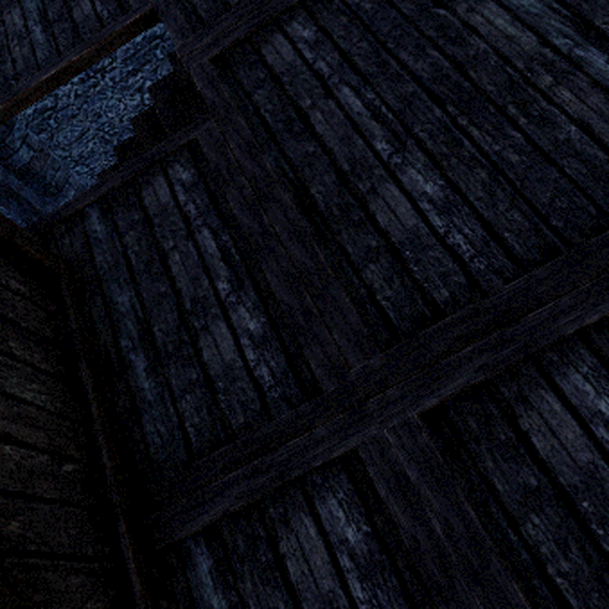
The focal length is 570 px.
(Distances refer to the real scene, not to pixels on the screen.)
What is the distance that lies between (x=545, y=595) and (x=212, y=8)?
4.35 m

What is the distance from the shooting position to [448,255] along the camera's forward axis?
9.88ft

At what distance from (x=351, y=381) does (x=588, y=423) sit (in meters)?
1.00

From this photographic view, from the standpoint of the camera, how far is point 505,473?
253 cm

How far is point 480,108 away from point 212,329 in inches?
77.2

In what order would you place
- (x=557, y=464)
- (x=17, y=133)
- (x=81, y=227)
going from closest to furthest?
(x=557, y=464)
(x=81, y=227)
(x=17, y=133)

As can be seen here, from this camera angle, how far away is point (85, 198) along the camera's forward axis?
3918 mm

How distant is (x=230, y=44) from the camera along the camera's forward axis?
4133 mm

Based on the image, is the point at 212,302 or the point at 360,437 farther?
the point at 212,302

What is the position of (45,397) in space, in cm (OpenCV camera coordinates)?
(-126, 45, 268)

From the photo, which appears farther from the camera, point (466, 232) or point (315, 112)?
point (315, 112)

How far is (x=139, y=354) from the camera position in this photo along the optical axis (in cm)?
330

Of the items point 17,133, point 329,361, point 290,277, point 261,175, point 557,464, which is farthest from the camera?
point 17,133

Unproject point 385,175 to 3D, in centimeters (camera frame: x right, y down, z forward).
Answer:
(44, -75, 331)

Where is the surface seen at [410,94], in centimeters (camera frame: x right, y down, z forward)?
(62, -128, 350)

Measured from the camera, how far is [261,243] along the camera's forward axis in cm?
333

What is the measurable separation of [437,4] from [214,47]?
1585 millimetres

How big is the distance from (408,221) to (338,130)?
821 mm

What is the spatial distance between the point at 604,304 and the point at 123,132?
52.9ft

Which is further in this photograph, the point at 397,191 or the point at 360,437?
the point at 397,191

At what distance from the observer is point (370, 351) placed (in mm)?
2884

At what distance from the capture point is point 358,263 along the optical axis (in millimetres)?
3138

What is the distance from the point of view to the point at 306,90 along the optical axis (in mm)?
3760
